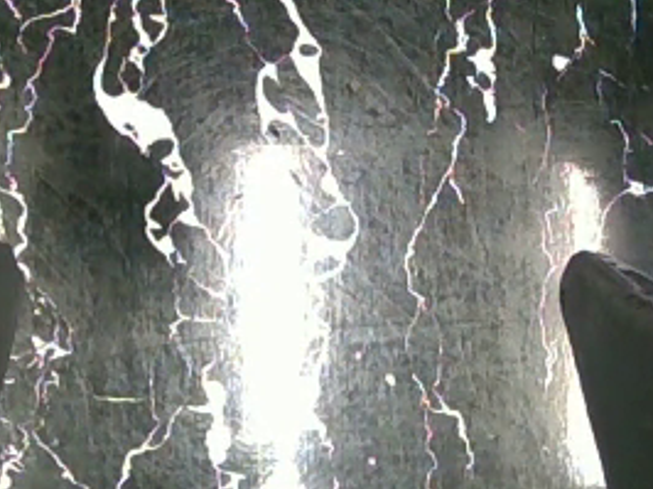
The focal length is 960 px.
Now find how far pixel (x=560, y=261) is from pixel (x=114, y=411).
1: 12 cm
2: 25 cm
3: 17 cm
4: 35 cm
3
Report the depth value at pixel (x=335, y=222).
1: 56 cm
2: 34 cm
3: 21 cm
4: 13 cm
2
Compute the depth of pixel (x=47, y=109) in camera coordinates.
1: 8 cm
2: 31 cm
3: 16 cm
4: 61 cm
2
Distance of pixel (x=560, y=261) from the lens?
1: 36 cm
2: 20 cm
3: 11 cm
1
